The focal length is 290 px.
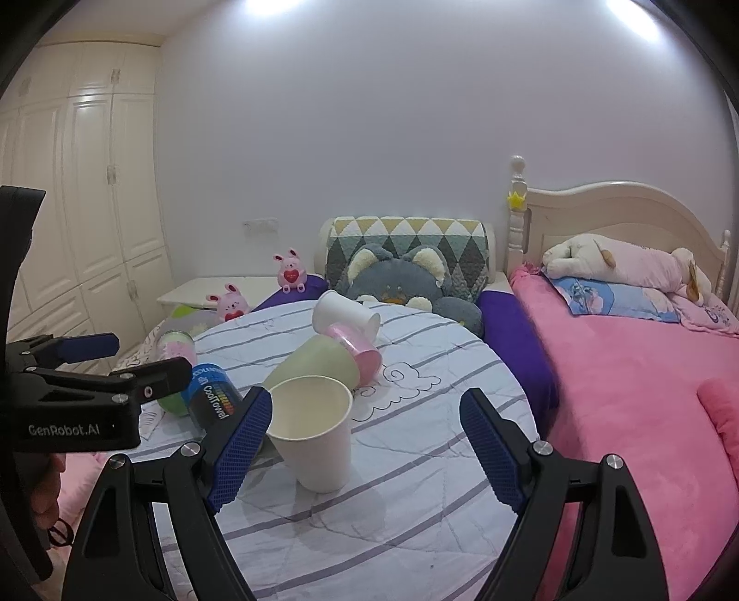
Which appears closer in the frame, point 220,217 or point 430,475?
point 430,475

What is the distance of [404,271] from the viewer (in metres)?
0.965

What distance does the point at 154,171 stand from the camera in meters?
1.402

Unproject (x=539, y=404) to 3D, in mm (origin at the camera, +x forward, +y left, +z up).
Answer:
(528, -389, -196)

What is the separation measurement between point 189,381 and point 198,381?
0.156 meters

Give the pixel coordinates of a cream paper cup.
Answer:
(312, 435)

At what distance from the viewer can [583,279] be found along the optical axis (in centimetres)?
81.4

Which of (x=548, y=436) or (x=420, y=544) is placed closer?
(x=420, y=544)

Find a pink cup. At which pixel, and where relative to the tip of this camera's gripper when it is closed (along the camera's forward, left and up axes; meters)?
(356, 349), offset (0.190, 0.011, -0.001)

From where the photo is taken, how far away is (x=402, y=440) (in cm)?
25.8

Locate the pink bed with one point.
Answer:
[647,370]

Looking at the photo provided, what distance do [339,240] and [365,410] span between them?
3.114 feet

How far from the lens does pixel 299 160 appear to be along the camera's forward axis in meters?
1.189

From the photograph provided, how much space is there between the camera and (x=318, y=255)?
3.937 feet

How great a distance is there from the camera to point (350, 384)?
296 mm

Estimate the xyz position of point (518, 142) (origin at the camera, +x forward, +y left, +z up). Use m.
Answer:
(0.892, -0.637, 0.719)

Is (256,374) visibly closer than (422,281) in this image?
Yes

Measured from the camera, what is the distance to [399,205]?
3.862ft

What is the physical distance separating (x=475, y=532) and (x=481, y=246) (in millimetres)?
1013

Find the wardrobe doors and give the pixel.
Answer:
(93, 207)

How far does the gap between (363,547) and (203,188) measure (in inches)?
71.62
